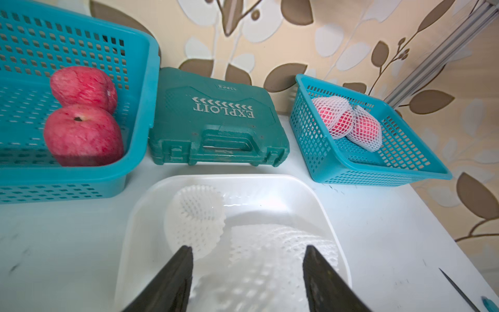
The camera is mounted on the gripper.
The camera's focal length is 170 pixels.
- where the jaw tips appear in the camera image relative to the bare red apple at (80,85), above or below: Below.
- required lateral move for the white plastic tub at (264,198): Right.
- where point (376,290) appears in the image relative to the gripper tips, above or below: Below.
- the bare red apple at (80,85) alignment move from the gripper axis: Left by 22.4 cm and up by 6.1 cm.
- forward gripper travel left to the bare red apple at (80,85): 18.4 cm.
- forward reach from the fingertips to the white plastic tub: 16.4 cm.
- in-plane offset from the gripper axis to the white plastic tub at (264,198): Right by 2.5 cm and down by 10.3 cm.
